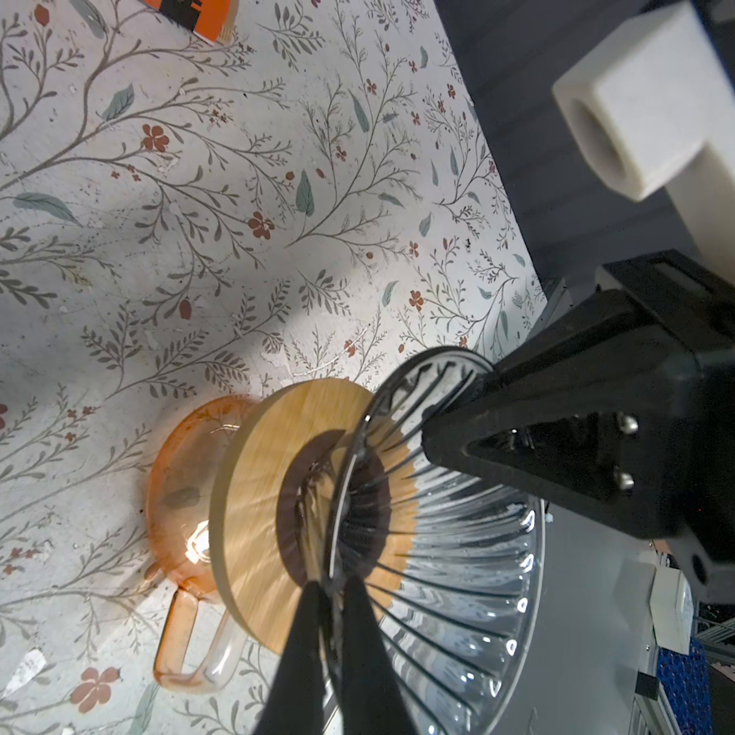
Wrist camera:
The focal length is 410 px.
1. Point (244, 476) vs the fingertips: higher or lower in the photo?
Higher.
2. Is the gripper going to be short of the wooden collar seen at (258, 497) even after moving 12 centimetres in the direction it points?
No.
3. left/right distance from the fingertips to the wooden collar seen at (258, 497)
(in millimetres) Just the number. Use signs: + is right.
-24
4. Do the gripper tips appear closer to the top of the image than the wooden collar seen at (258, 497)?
No.
